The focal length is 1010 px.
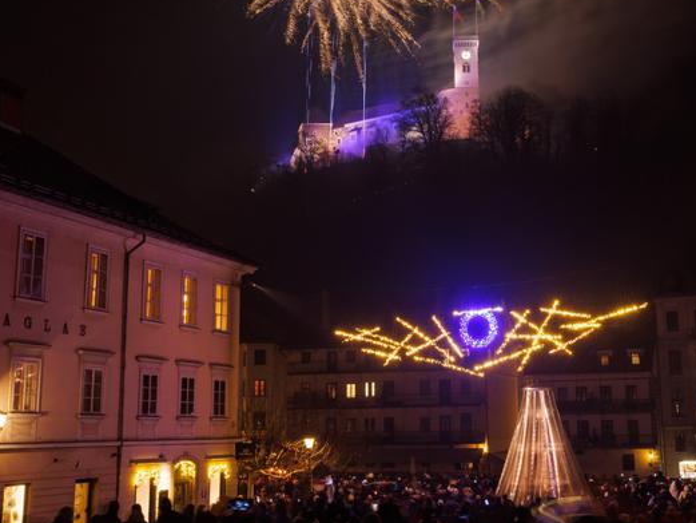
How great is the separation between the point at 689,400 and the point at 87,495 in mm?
49974

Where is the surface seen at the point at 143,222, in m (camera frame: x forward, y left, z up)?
(33.50, 6.61, 1.28)

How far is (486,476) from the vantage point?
48.4 meters

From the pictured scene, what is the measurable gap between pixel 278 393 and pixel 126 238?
4711cm

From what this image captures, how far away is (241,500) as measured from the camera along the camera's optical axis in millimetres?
23761

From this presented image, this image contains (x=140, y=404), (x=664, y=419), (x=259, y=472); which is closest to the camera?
(x=140, y=404)

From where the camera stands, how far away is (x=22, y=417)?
27301 mm

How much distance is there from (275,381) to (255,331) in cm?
439

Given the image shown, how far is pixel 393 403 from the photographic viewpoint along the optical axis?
7861 cm

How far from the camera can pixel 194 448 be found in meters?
34.8

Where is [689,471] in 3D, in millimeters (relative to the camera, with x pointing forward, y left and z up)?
(67180, -22940, -14074)

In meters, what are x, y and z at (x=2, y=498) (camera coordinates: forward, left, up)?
(26.37, 8.58, -5.86)

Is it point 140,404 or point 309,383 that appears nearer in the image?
point 140,404

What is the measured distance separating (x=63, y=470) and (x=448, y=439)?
167 ft

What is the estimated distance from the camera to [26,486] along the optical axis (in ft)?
89.5

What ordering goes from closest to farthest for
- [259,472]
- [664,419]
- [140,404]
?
[140,404] < [259,472] < [664,419]

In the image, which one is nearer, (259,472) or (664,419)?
(259,472)

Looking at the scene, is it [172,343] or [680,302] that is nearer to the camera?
[172,343]

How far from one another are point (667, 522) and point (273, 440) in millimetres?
35576

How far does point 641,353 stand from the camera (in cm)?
7413

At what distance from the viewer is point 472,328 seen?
2482 centimetres

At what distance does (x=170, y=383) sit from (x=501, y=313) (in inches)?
515

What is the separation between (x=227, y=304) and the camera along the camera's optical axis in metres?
37.7
